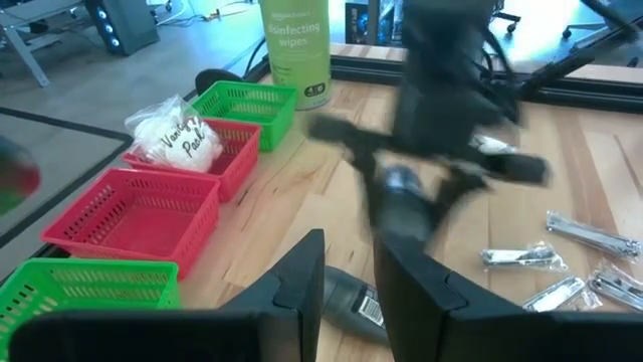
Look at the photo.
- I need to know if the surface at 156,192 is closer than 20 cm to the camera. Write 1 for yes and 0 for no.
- 0
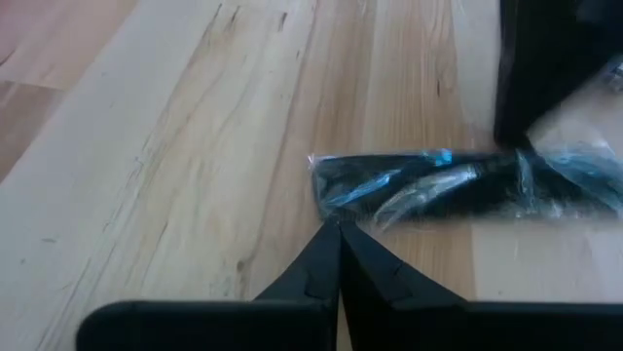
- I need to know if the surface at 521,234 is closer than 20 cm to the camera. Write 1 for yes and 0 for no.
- 1
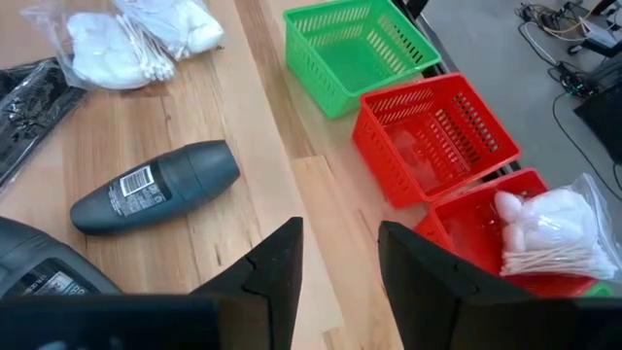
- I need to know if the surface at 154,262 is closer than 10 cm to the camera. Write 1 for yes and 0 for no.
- 0
